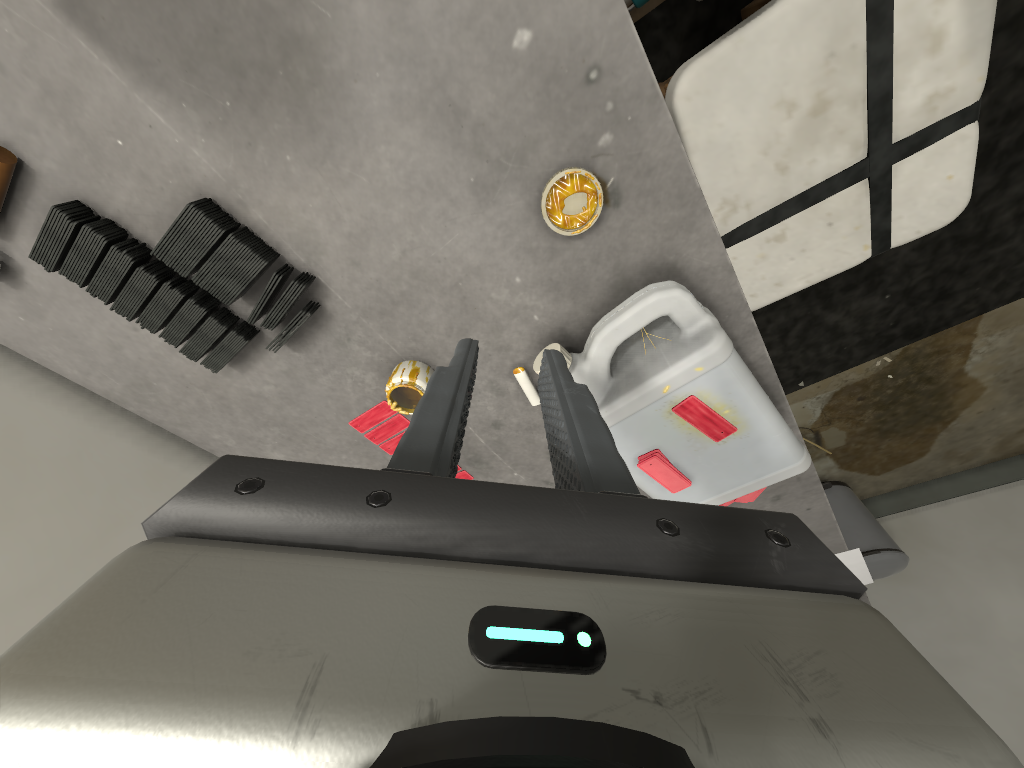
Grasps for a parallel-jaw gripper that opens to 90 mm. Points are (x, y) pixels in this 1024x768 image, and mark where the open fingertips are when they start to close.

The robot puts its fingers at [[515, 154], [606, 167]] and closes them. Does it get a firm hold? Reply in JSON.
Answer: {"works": false, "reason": "slips"}

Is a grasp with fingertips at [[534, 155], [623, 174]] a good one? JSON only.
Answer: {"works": false, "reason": "slips"}

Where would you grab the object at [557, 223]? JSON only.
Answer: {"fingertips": [[533, 223], [611, 175]]}

